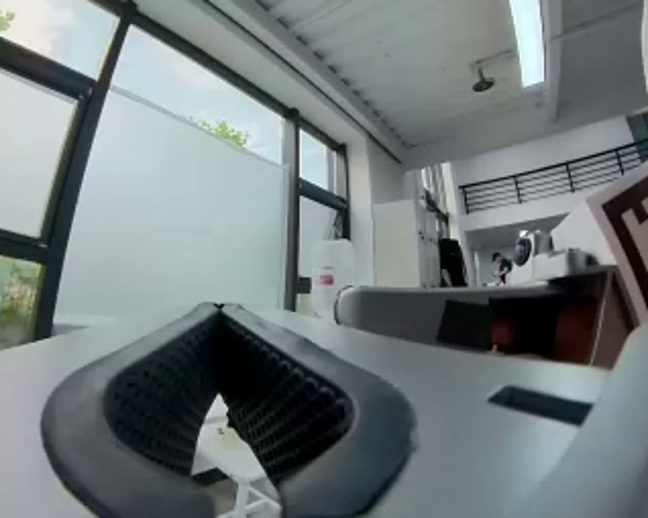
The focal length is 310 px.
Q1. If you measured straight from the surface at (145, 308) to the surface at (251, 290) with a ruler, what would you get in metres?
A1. 0.82

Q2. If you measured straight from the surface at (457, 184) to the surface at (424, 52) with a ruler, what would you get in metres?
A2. 7.03

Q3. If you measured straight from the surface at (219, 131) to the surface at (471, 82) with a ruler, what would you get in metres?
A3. 2.59

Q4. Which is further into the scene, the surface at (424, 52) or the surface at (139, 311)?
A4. surface at (424, 52)

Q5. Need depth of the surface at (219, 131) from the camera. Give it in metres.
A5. 1.91

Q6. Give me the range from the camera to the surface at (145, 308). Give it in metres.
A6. 1.47

